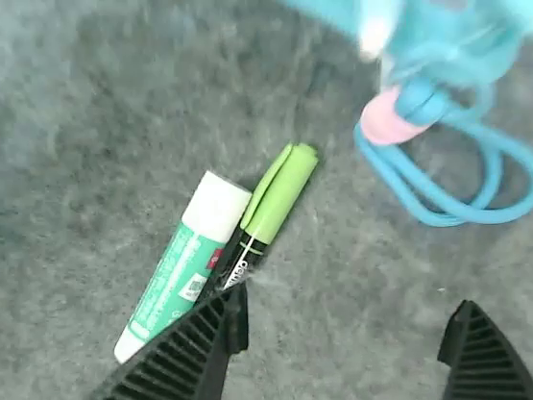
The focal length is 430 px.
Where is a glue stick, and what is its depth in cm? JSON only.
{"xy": [210, 218], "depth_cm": 16.3}
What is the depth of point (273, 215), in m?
0.173
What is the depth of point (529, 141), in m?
0.181
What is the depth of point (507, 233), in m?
0.185
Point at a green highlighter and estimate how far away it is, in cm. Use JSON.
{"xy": [278, 189], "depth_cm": 17.2}
